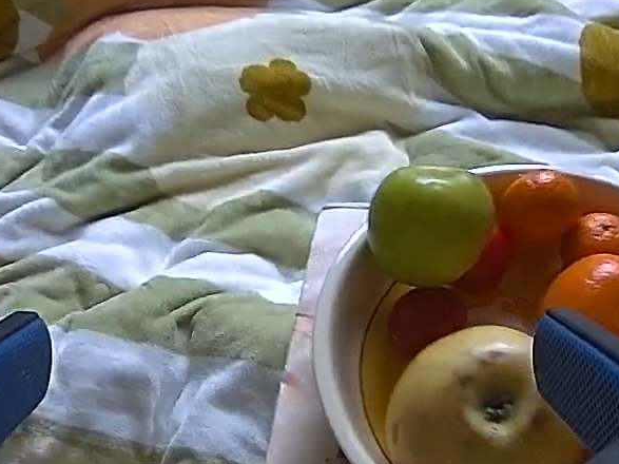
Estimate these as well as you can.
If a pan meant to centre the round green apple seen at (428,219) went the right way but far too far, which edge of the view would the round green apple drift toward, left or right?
left
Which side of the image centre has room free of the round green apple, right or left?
left
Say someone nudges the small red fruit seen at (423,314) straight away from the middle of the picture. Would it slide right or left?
right
